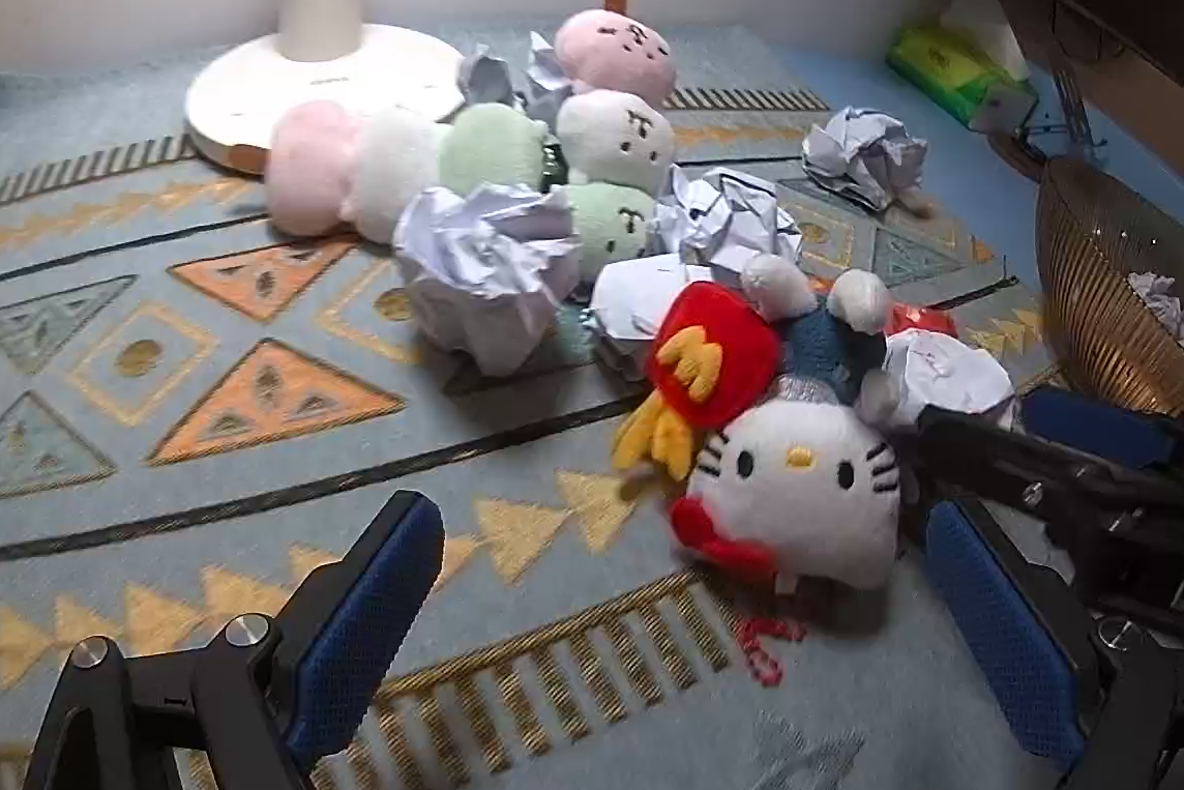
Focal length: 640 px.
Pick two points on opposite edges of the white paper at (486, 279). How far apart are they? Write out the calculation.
True span ≈ 5.0 cm
Edges: (405, 282), (578, 276)
Apparent span = √((578 - 405)² + (282 - 276)²) = 173 px
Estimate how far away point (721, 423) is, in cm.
16.4
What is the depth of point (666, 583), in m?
0.16
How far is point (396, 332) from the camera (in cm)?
19.8
